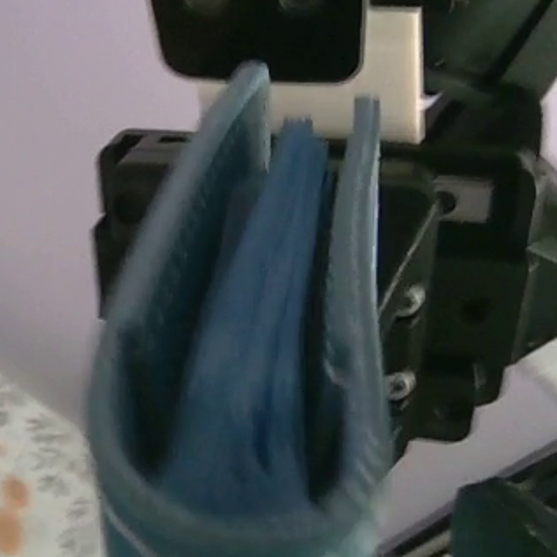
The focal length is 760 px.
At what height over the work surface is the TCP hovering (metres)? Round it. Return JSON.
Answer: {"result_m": 0.43}
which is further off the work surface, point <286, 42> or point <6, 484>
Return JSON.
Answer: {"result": "point <286, 42>"}
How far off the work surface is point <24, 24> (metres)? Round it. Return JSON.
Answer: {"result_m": 0.25}
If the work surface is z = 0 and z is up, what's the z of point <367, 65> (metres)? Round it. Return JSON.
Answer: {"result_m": 0.47}
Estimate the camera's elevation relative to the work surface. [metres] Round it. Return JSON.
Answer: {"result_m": 0.49}
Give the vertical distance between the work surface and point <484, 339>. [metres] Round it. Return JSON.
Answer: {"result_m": 0.45}
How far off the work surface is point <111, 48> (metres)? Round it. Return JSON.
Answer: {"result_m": 0.29}
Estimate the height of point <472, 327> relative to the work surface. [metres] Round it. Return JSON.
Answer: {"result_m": 0.45}
